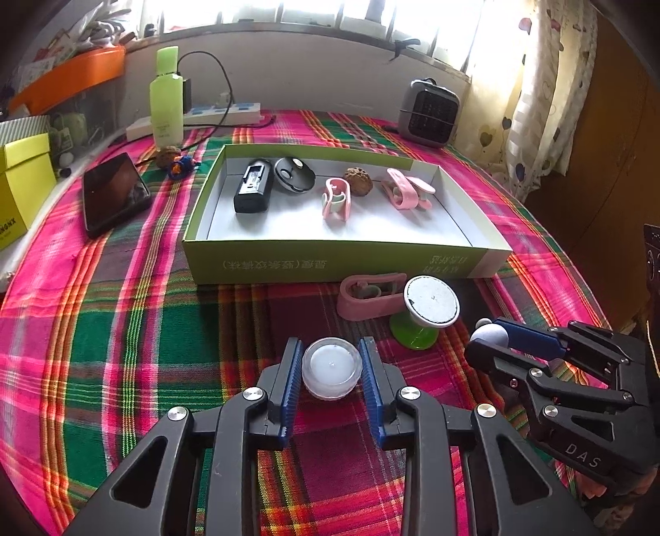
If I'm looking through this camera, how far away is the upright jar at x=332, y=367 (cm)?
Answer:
10.7
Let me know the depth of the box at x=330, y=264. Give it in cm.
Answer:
14.8
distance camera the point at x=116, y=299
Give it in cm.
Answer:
12.5
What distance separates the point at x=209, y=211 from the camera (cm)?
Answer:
17.4
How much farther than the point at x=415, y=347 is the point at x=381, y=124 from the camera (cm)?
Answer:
34.4
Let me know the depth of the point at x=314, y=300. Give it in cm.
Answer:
15.4
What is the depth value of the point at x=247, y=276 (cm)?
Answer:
14.5
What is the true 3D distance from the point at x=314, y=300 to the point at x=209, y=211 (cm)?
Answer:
10.7
